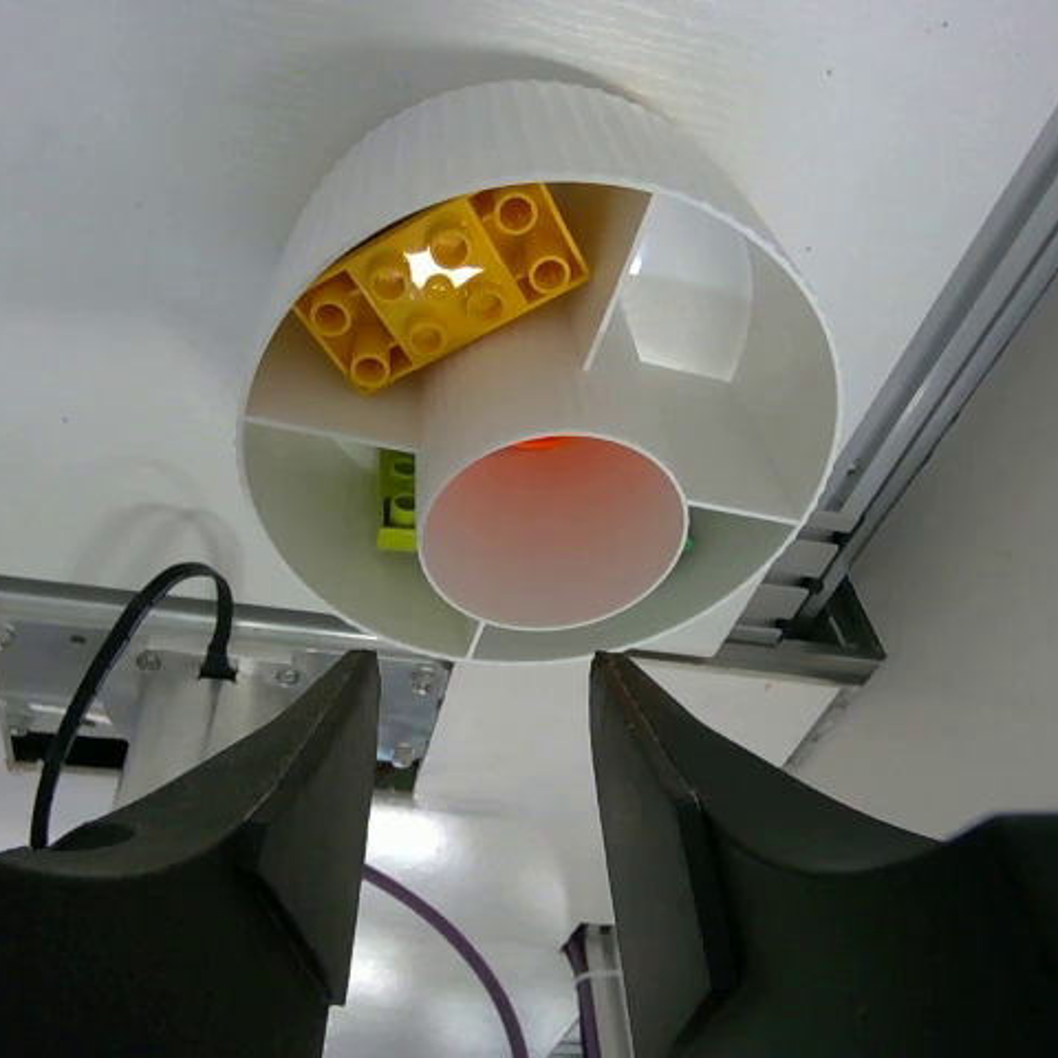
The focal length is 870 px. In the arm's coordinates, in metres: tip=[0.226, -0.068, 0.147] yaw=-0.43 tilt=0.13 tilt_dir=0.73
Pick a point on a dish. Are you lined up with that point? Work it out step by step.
Dish: pixel (538, 133)
Where the gripper would land: (471, 485)
Gap right in the image ≈ 0.017 m
Gap up in the image ≈ 0.057 m
Image right, in the arm's axes = (cos(yaw), sin(yaw)) = (cos(-0.43), sin(-0.43)) = (0.909, -0.417)
Image up, in the arm's axes = (-sin(yaw), cos(yaw)) = (0.417, 0.909)
Move = gap right × image right + gap up × image up = 0.017 × (0.909, -0.417) + 0.057 × (0.417, 0.909) = (0.039, 0.045) m
Goal = tip + move = (0.226, -0.068) + (0.039, 0.045) = (0.265, -0.023) m
Length of the move = √(0.039² + 0.045²) = 0.060 m
Lined up (within 0.02 m)? 0.060 ≥ 0.02, so no
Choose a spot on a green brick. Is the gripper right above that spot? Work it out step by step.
Green brick: pixel (397, 497)
Where the gripper would land: (471, 485)
Gap right in the image ≈ -0.021 m
Gap up in the image ≈ -0.046 m
Image right, in the arm's axes = (cos(yaw), sin(yaw)) = (cos(-0.43), sin(-0.43)) = (0.909, -0.417)
Image up, in the arm's axes = (-sin(yaw), cos(yaw)) = (0.417, 0.909)
Move = gap right × image right + gap up × image up = -0.021 × (0.909, -0.417) + (-0.046) × (0.417, 0.909) = (-0.038, -0.033) m
Goal = tip + move = (0.226, -0.068) + (-0.038, -0.033) = (0.188, -0.101) m
Length of the move = √((-0.038)² + (-0.033)²) = 0.050 m
Lined up (within 0.02 m)? 0.050 ≥ 0.02, so no
